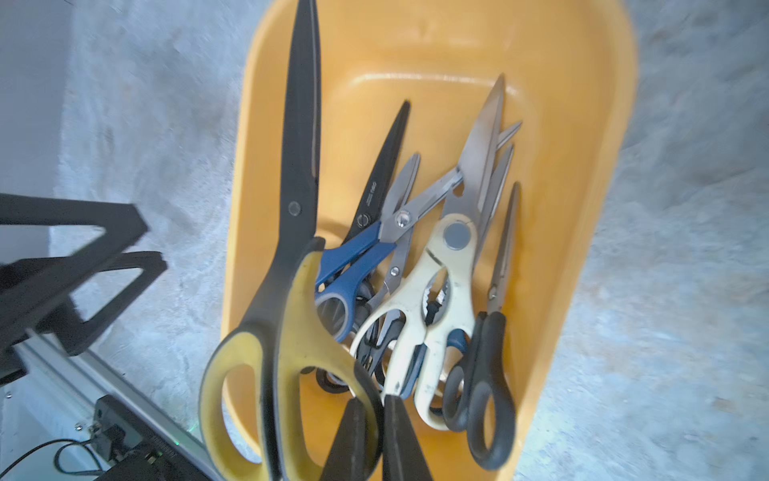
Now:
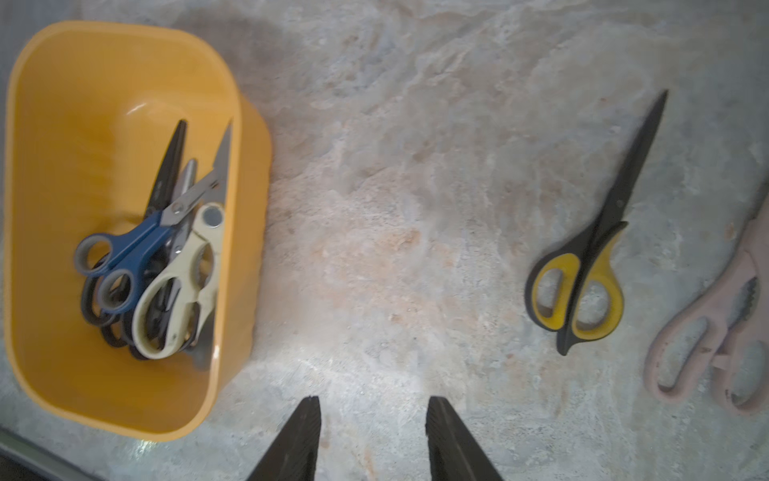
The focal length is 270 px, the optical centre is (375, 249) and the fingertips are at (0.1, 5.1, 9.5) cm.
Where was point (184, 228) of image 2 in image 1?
[402, 247]
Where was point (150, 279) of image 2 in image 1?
[360, 307]
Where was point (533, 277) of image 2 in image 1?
out of view
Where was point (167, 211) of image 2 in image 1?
[388, 223]
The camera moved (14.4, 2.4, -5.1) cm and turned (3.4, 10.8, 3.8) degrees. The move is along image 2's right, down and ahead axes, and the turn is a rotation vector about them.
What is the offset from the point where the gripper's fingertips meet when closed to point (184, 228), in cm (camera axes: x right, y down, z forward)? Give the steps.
Same point in image 1: (402, 247)
Lens distortion: small
With the camera's turn undone = (402, 247) rotated by (-3.4, -10.8, -3.8) degrees = (351, 263)
Shift in x = 351 - 184 = 167 px
Pixels from centre = 351 - 375 = -24 px
Depth = (focal length × move right - pixels from centre × move ahead) / shift = (270 × 14.4 - (-24) × (-5.1)) / 167 = (3888 - 122.4) / 167 = 3765.6 / 167 = 22.5 cm
Right of the camera = (x - centre x) × depth / focal length = (184 - 375) × 22.5 / 270 = -15.9 cm
Down from the camera = (y - centre y) × depth / focal length = (228 - 249) × 22.5 / 270 = -1.8 cm
From the fingertips = (right, down, depth) - fingertips = (-15.9, -1.8, 22.5) - (0.1, 5.1, 9.5) = (-16.0, -6.9, 13.0) cm
Would closing now pinch that exact spot? no
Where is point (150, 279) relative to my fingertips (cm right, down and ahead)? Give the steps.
Same point in image 1: (360, 307)
Lens distortion: small
With the camera's turn undone = (360, 307) rotated by (-3.4, -10.8, -3.8) degrees = (312, 329)
Shift in x = 312 - 150 = 162 px
Pixels from centre = 312 - 375 = -63 px
Depth = (focal length × move right - pixels from centre × move ahead) / shift = (270 × 14.4 - (-63) × (-5.1)) / 162 = (3888 - 321.3) / 162 = 3566.7 / 162 = 22.0 cm
Right of the camera ≈ -18.4 cm
Down from the camera ≈ 2.2 cm
From the fingertips = (right, down, depth) - fingertips = (-18.4, 2.2, 22.0) - (0.1, 5.1, 9.5) = (-18.5, -2.9, 12.5) cm
Would closing now pinch that exact spot? no
